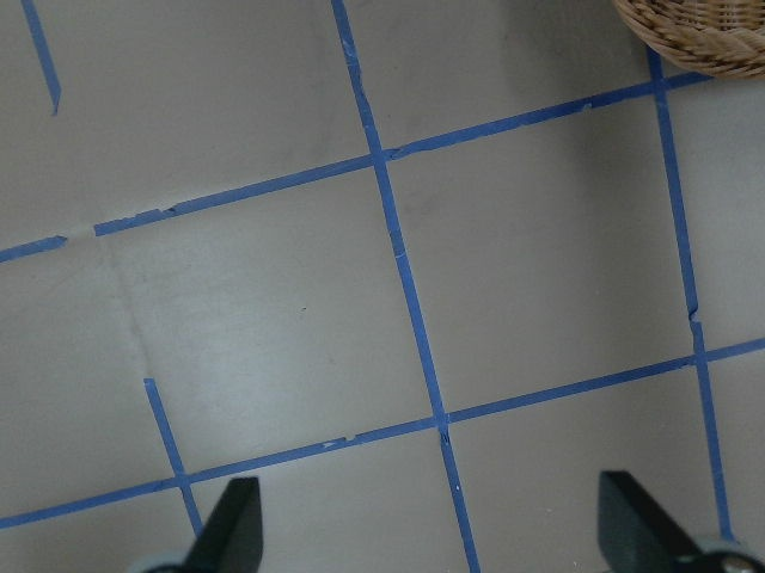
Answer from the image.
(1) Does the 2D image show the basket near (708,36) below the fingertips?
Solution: No.
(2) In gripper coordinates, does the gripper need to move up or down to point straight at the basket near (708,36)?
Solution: It's up.
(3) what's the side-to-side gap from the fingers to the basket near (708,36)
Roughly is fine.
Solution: It's 23 centimetres right.
